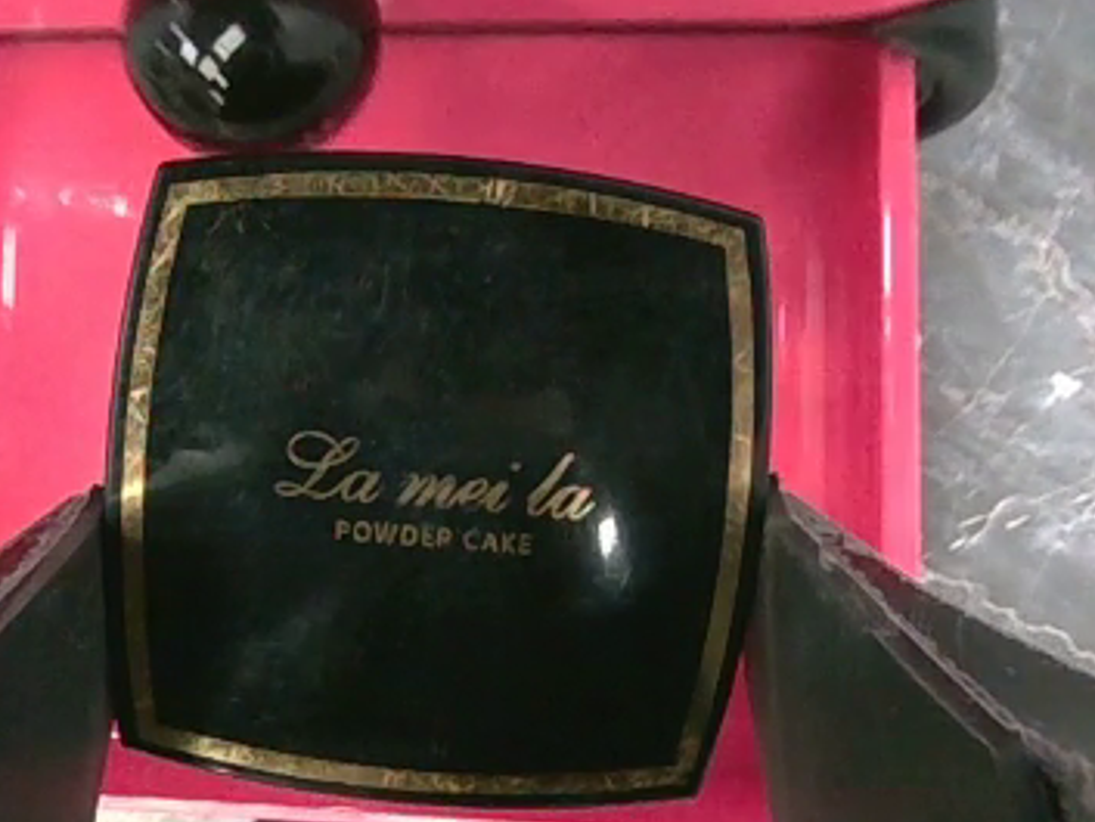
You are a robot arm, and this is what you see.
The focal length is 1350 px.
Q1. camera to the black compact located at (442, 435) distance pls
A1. 5.1 inches.

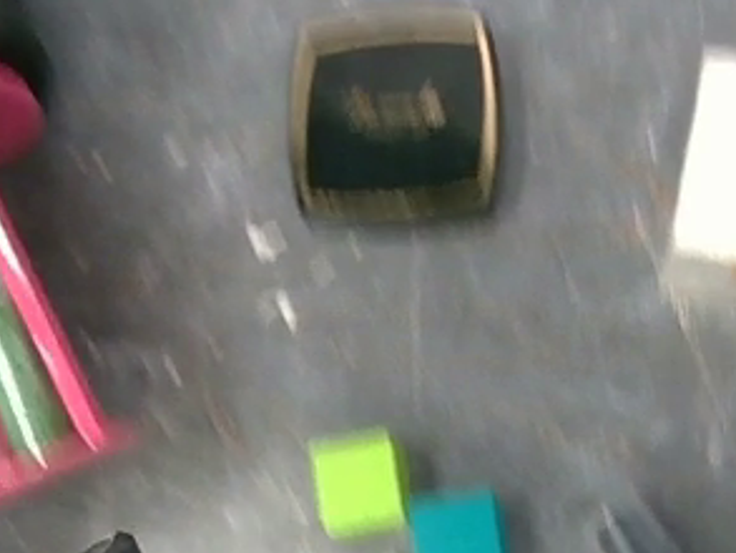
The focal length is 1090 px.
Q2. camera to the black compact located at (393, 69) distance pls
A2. 13.5 inches.

